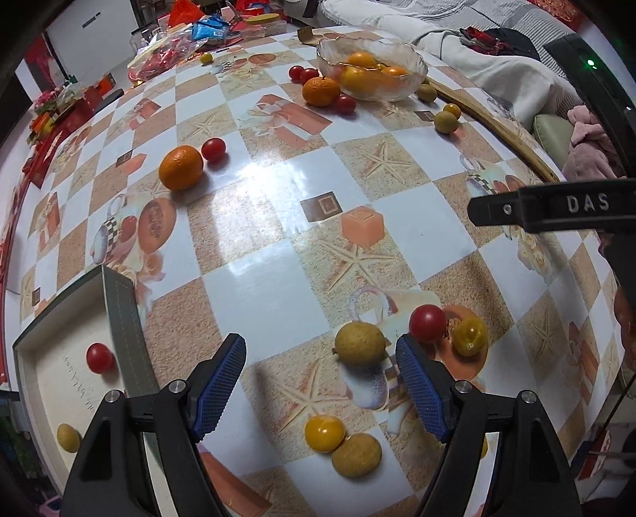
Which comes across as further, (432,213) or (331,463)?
(432,213)

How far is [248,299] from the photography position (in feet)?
0.478

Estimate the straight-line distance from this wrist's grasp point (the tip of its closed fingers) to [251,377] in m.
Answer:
0.048

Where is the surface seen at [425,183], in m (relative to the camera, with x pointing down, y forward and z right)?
(-0.071, 0.176, 0.085)

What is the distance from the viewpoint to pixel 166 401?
6.1 cm

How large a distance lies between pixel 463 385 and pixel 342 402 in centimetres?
7.7

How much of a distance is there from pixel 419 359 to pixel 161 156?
0.270m

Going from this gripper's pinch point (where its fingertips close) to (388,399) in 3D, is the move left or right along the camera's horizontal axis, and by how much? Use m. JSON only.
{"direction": "right", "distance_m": 0.041}

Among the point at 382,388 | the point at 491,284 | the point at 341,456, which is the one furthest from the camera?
the point at 491,284

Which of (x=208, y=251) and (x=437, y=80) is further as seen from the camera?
(x=437, y=80)

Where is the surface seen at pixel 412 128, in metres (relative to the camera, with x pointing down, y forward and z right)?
(-0.141, 0.200, 0.090)

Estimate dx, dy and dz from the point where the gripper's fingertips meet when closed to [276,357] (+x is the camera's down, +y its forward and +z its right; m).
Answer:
(0.015, 0.004, -0.025)

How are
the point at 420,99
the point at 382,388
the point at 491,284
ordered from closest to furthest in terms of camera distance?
the point at 382,388 → the point at 491,284 → the point at 420,99

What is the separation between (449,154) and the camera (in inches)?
7.50

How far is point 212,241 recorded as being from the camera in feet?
0.519

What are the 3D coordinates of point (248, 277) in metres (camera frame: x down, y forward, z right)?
(0.004, 0.150, -0.046)

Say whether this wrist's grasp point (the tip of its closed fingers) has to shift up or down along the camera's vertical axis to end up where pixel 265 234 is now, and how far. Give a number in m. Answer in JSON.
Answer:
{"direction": "up", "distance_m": 0.060}

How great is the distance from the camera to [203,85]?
23.5 cm

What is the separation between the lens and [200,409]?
6.4cm

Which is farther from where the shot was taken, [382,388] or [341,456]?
[382,388]

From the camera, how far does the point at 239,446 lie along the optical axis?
0.116 metres

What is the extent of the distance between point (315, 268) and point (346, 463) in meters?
0.116

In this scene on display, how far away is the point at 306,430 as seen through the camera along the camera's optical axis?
0.110 meters

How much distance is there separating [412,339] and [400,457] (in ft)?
0.281

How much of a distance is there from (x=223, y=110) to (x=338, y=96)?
12.4 centimetres

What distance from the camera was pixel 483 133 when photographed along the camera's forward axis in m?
0.208

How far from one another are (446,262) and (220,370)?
152mm
